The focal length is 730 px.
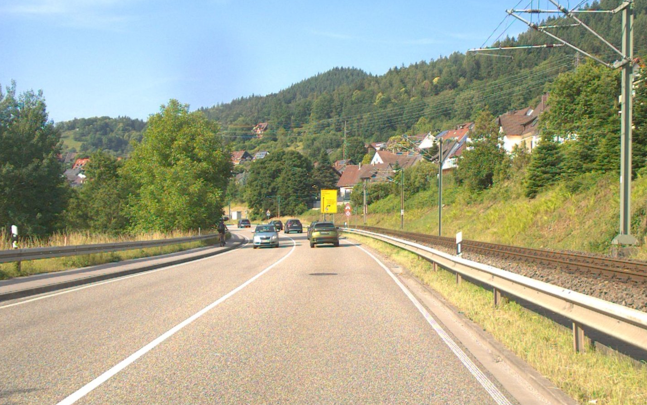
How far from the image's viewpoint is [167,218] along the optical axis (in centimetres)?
4814

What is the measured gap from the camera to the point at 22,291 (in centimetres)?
1535

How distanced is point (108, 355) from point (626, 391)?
211 inches

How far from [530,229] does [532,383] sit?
3639 centimetres

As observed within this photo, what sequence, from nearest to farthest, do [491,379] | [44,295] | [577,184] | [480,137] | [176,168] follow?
[491,379] < [44,295] < [577,184] < [176,168] < [480,137]

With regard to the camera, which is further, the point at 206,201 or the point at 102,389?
the point at 206,201

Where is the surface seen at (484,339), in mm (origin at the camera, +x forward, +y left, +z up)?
(9577, -2126, -1730)

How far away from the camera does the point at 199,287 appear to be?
1687cm

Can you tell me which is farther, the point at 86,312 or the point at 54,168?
the point at 54,168

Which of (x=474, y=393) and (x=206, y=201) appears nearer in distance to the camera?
(x=474, y=393)

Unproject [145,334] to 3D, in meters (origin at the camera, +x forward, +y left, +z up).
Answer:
(9.72, 2.37, -1.67)

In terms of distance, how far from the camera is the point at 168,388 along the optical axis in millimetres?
6544

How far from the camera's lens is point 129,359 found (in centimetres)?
792

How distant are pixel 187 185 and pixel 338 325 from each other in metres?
40.0

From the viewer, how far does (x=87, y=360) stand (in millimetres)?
7816

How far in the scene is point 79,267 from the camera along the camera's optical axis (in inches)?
884

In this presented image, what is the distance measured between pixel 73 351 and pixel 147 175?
144ft

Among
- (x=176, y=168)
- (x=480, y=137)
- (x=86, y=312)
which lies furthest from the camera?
(x=480, y=137)

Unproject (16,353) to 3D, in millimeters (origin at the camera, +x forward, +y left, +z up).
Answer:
(8253, 3448, -1618)

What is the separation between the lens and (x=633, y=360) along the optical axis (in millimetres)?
6861

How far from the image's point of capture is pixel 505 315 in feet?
34.7

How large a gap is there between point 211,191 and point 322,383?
46.3 meters

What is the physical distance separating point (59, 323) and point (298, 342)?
4008mm
